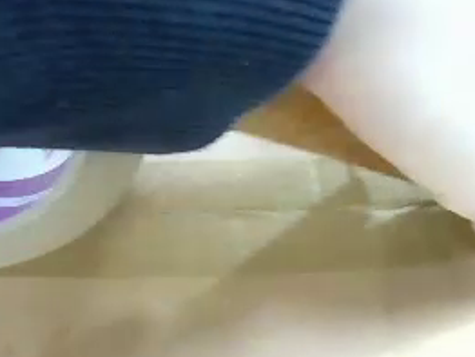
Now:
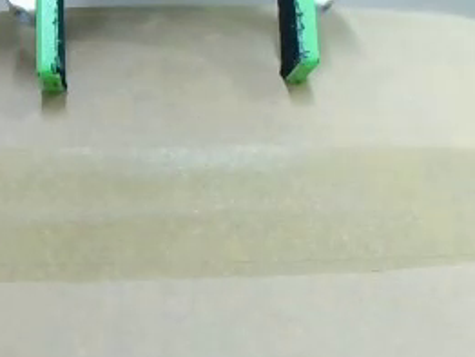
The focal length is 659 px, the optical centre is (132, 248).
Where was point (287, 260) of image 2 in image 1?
[289, 258]
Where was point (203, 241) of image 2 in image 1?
[205, 239]
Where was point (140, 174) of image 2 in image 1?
[141, 172]
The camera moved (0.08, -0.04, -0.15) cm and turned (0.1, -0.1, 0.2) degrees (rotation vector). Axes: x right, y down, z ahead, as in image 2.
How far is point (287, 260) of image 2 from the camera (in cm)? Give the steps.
In image 1: (289, 258)
Lens distortion: small
With the camera's turn undone = (289, 258) rotated by (-0.1, 0.1, -0.2) degrees = (290, 259)
Parallax in x = 290 - 287 = 3 px, too small to triangulate
Estimated depth: about 18.6 cm
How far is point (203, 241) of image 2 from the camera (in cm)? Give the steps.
In image 1: (205, 239)
Lens distortion: small
With the camera's turn undone = (205, 239) rotated by (-0.1, 0.1, -0.2) degrees = (206, 240)
Parallax in x = 206 - 203 = 3 px, too small to triangulate
Estimated depth: about 19.2 cm
